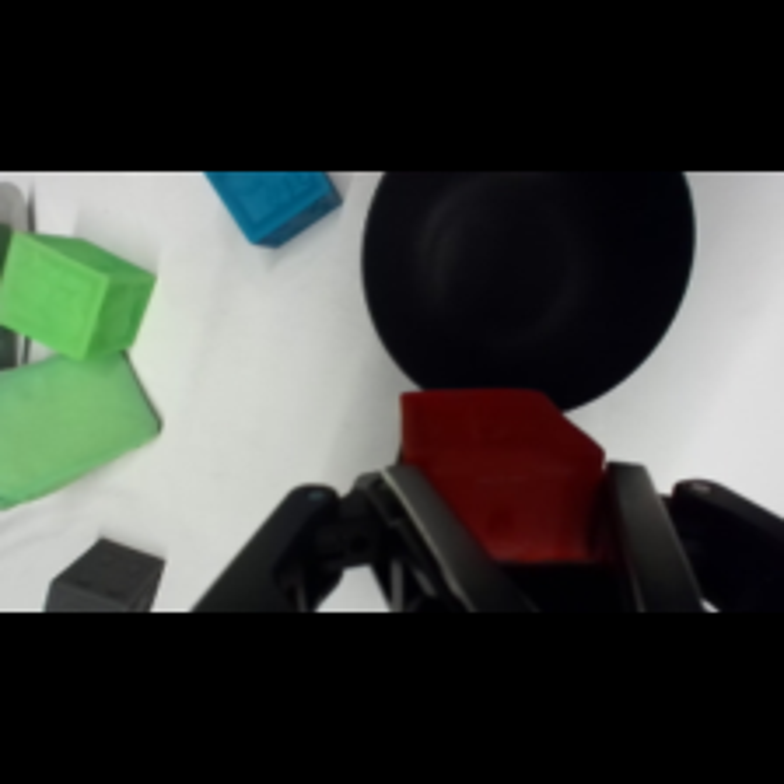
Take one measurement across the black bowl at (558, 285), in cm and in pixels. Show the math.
Actual size ≈ 17.3 cm
Edges: (365, 290), (684, 290)
Size in pixels = 684 − 365 = 319 px
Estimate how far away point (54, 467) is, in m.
0.273
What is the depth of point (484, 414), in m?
0.145
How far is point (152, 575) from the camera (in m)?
0.337
